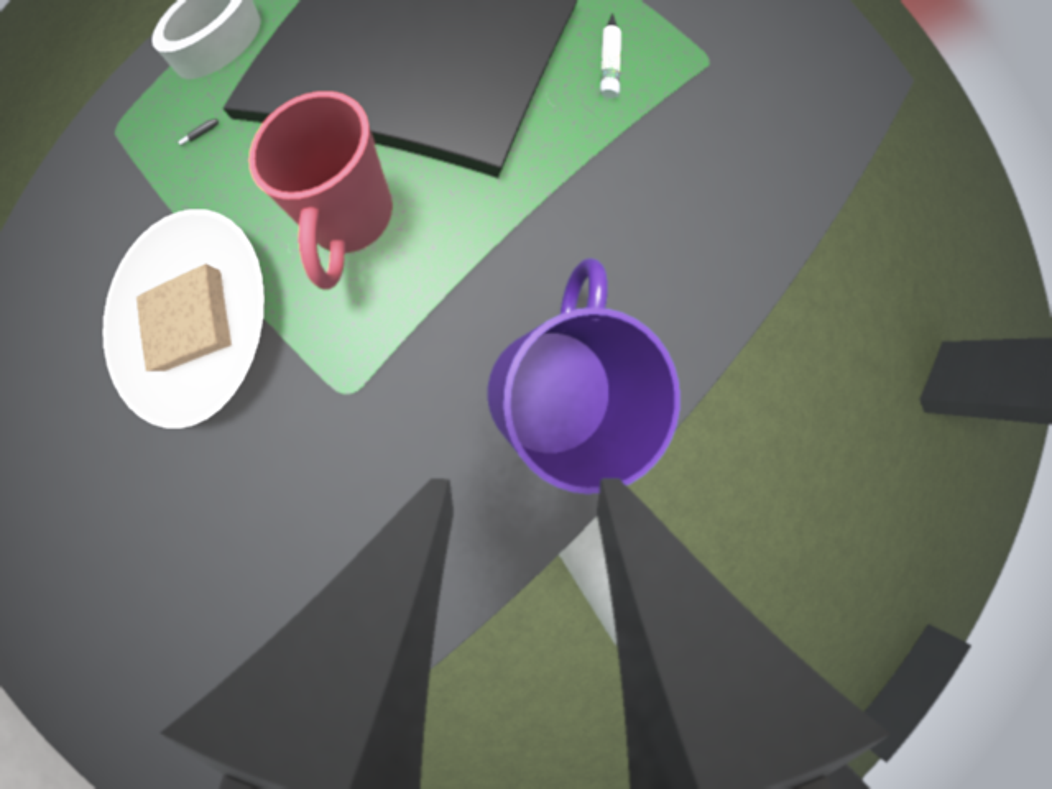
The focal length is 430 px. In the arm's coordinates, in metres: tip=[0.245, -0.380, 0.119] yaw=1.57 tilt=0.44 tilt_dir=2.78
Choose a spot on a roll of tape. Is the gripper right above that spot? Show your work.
Roll of tape: pixel (211, 41)
Where the gripper would land: (481, 421)
Gap right in the image: about -0.244 m
Gap up in the image: about 0.323 m
Image right, in the arm's axes = (cos(yaw), sin(yaw)) = (cos(1.57), sin(1.57)) = (0.001, 1.000)
Image up, in the arm's axes = (-sin(yaw), cos(yaw)) = (-1.000, 0.001)
Move = gap right * image right + gap up * image up = -0.244 * (0.001, 1.000) + 0.323 * (-1.000, 0.001) = (-0.323, -0.244) m
Goal = tip + move = (0.245, -0.380) + (-0.323, -0.244) = (-0.078, -0.624) m
Length of the move = sqrt((-0.323)^2 + (-0.244)^2) = 0.405 m
Lined up (within 0.02 m)? 0.405 >= 0.02, so no
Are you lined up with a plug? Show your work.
Plug: pixel (199, 130)
Where the gripper would land: (481, 421)
Gap right in the image: about -0.244 m
Gap up in the image: about 0.242 m
Image right, in the arm's axes = (cos(yaw), sin(yaw)) = (cos(1.57), sin(1.57)) = (0.001, 1.000)
Image up, in the arm's axes = (-sin(yaw), cos(yaw)) = (-1.000, 0.001)
Move = gap right * image right + gap up * image up = -0.244 * (0.001, 1.000) + 0.242 * (-1.000, 0.001) = (-0.242, -0.244) m
Goal = tip + move = (0.245, -0.380) + (-0.242, -0.244) = (0.003, -0.624) m
Length of the move = sqrt((-0.242)^2 + (-0.244)^2) = 0.344 m
Lined up (within 0.02 m)? 0.344 >= 0.02, so no
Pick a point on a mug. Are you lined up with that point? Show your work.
Mug: pixel (585, 392)
Where the gripper would land: (481, 421)
Gap right in the image: about 0.074 m
Gap up in the image: about 0.020 m
Image right, in the arm's axes = (cos(yaw), sin(yaw)) = (cos(1.57), sin(1.57)) = (0.001, 1.000)
Image up, in the arm's axes = (-sin(yaw), cos(yaw)) = (-1.000, 0.001)
Move = gap right * image right + gap up * image up = 0.074 * (0.001, 1.000) + 0.020 * (-1.000, 0.001) = (-0.020, 0.074) m
Goal = tip + move = (0.245, -0.380) + (-0.020, 0.074) = (0.225, -0.306) m
Length of the move = sqrt((-0.020)^2 + 0.074^2) = 0.077 m
Lined up (within 0.02 m)? 0.077 >= 0.02, so no
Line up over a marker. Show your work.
Marker: pixel (610, 59)
Where the gripper would land: (481, 421)
Gap right in the image: about 0.103 m
Gap up in the image: about 0.303 m
Image right, in the arm's axes = (cos(yaw), sin(yaw)) = (cos(1.57), sin(1.57)) = (0.001, 1.000)
Image up, in the arm's axes = (-sin(yaw), cos(yaw)) = (-1.000, 0.001)
Move = gap right * image right + gap up * image up = 0.103 * (0.001, 1.000) + 0.303 * (-1.000, 0.001) = (-0.303, 0.103) m
Goal = tip + move = (0.245, -0.380) + (-0.303, 0.103) = (-0.058, -0.277) m
Length of the move = sqrt((-0.303)^2 + 0.103^2) = 0.320 m
Lined up before moving (within 0.02 m)? 0.320 >= 0.02, so no
